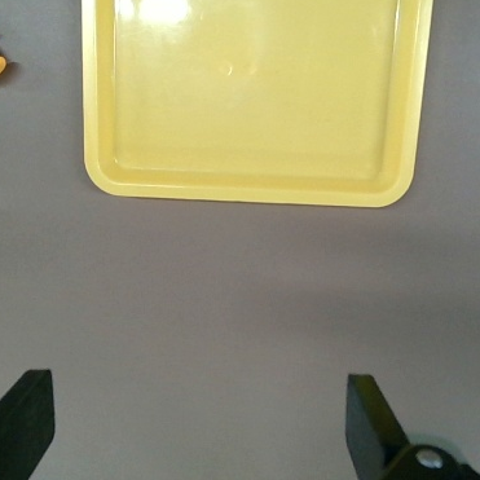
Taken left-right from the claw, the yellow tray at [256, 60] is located 3.4 cm to the right.
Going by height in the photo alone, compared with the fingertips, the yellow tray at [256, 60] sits higher.
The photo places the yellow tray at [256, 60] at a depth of 51.2 cm.
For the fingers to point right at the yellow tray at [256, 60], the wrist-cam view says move up.
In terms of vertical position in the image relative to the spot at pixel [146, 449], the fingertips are further up.
